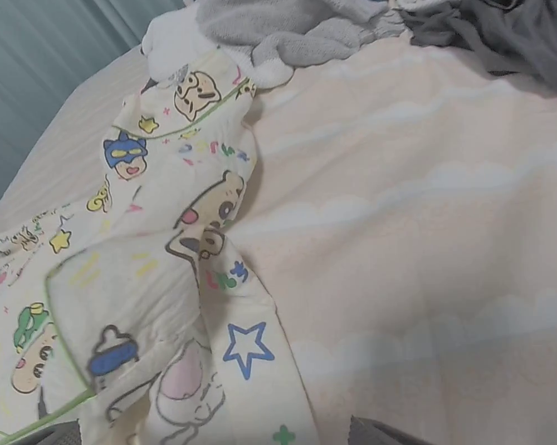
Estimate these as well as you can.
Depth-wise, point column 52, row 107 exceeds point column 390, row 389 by 39.6 inches.
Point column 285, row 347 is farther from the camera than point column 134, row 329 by 1.2 inches.
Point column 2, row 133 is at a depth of 41.5 inches.
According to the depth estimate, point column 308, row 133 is 8.2 inches from the camera.
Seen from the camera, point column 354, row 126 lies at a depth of 7.9 inches.
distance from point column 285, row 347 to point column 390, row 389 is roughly 1.8 inches
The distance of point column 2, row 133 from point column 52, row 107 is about 13.2 inches.
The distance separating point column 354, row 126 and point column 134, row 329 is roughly 7.2 inches.
